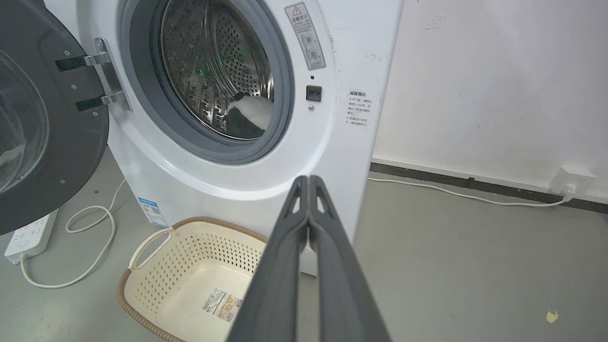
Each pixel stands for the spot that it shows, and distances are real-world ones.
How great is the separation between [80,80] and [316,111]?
43.2 centimetres

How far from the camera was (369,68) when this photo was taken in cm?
28.3

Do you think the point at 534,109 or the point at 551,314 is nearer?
the point at 551,314

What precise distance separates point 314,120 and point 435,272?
0.556m

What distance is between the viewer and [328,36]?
28.4 centimetres

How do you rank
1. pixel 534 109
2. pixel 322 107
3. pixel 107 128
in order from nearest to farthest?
pixel 322 107
pixel 107 128
pixel 534 109

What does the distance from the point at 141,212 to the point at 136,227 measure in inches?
2.75

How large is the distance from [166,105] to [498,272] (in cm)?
93.8

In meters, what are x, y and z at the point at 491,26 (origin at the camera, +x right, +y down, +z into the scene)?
(0.522, -0.394, 0.615)

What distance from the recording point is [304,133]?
0.384m

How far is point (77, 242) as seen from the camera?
697 mm

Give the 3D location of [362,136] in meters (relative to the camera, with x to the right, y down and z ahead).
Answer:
(0.086, -0.047, 0.334)

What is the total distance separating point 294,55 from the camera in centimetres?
32.2

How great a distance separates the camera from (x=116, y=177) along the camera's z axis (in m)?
0.955

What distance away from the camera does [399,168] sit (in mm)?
923

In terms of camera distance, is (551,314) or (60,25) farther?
(551,314)

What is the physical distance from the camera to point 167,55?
0.495 meters

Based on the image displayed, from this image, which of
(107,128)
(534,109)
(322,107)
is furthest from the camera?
(534,109)

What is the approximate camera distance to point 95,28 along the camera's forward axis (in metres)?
0.403

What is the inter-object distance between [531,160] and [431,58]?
19.47 inches

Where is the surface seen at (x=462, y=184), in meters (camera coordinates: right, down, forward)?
(0.605, 0.059, 0.864)

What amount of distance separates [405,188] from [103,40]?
0.954 metres

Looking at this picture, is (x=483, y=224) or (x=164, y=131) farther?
(x=483, y=224)
